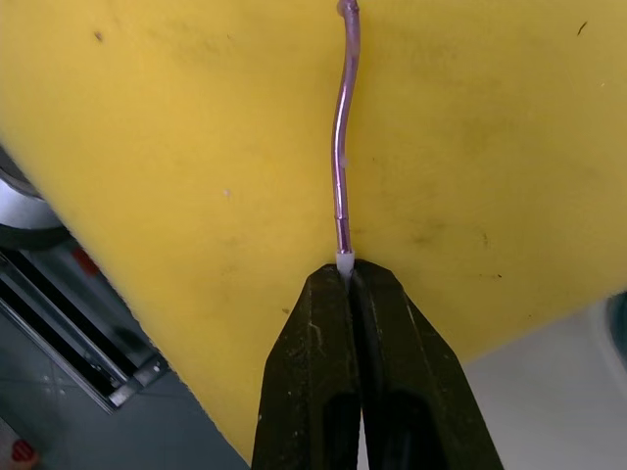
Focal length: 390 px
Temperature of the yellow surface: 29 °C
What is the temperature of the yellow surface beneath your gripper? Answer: 29 °C
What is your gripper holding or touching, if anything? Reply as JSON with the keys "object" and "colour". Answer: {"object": "thin strand with a white end", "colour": "purple"}
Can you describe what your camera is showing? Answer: My dark gripper jaws are closed at the white end of a thin, shiny purple strand, over a yellow surface with a few dark specks.
What's the distance to the point at (x=340, y=146) from the camera position, in inches? Answer: I'd estimate 3.4 inches.
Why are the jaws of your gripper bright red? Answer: They aren't red; they're black.
Give me the range from the camera to the spot at pixel (x=212, y=306). [inches] Answer: Roughly 3.9 inches.
Camera distance of the spot at pixel (x=503, y=258), in inches? Answer: About 3.6 inches.
